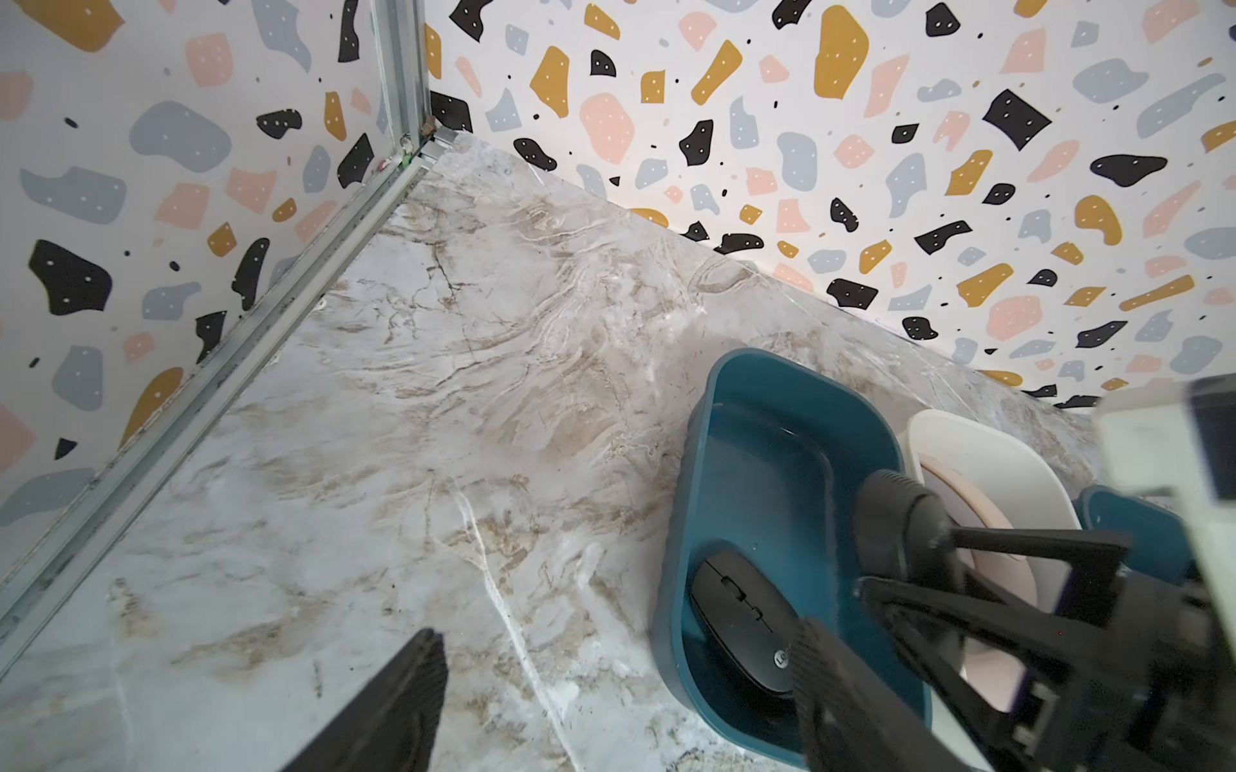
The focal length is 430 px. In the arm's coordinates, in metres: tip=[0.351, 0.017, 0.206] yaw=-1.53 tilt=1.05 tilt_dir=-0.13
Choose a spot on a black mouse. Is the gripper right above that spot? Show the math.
Black mouse: at (744, 612)
Spot straight below the gripper: (515, 674)
Gap right in the picture ~ 0.139 m
Gap up in the picture ~ 0.032 m
Picture right, in the arm's axes = (cos(yaw), sin(yaw)) = (cos(-1.53), sin(-1.53)) = (0.041, -0.999)
Picture up, in the arm's axes = (-sin(yaw), cos(yaw)) = (0.999, 0.041)
Move = gap right * picture right + gap up * picture up = 0.139 * (0.041, -0.999) + 0.032 * (0.999, 0.041) = (0.038, -0.138) m
New position = tip + move = (0.351, 0.017) + (0.038, -0.138) = (0.389, -0.121) m
Distance to move = sqrt(0.038**2 + (-0.138)**2) = 0.143 m
Lined up (within 0.02 m)? 0.143 >= 0.02, so no
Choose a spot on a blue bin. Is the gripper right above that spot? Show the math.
Blue bin: at (787, 441)
Spot straight below the gripper: (515, 674)
Gap right in the picture ~ 0.218 m
Gap up in the picture ~ 0.167 m
Picture right, in the arm's axes = (cos(yaw), sin(yaw)) = (cos(-1.53), sin(-1.53)) = (0.041, -0.999)
Picture up, in the arm's axes = (-sin(yaw), cos(yaw)) = (0.999, 0.041)
Move = gap right * picture right + gap up * picture up = 0.218 * (0.041, -0.999) + 0.167 * (0.999, 0.041) = (0.176, -0.211) m
New position = tip + move = (0.351, 0.017) + (0.176, -0.211) = (0.527, -0.194) m
Distance to move = sqrt(0.176**2 + (-0.211)**2) = 0.275 m
Lined up (within 0.02 m)? 0.275 >= 0.02, so no
